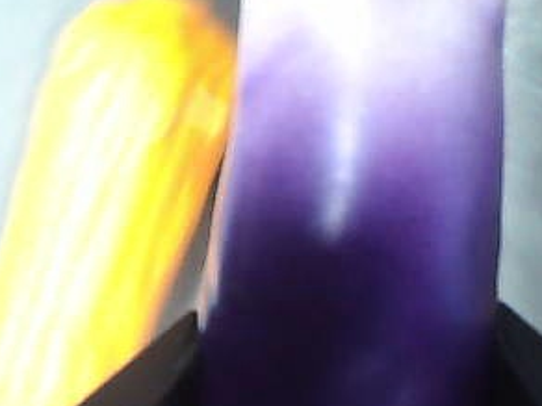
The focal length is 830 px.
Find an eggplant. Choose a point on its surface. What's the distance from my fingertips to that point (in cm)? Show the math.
Where the fingertips would meet: at (348, 335), depth ≈ 12.3 cm
Eggplant: at (355, 251), depth ≈ 8.6 cm
Forward = object depth - fingertip depth = 8.6 - 12.3 = -3.7 cm
Right of the fingertips ≈ 0.0 cm
Down from the fingertips ≈ -1.8 cm
Total distance = √(forward² + right² + down²) = √((-3.7)² + 0.0² + (-1.8)²) = 4.1 cm
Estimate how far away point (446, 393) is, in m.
0.088
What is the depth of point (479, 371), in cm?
9.3
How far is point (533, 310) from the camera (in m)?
0.212
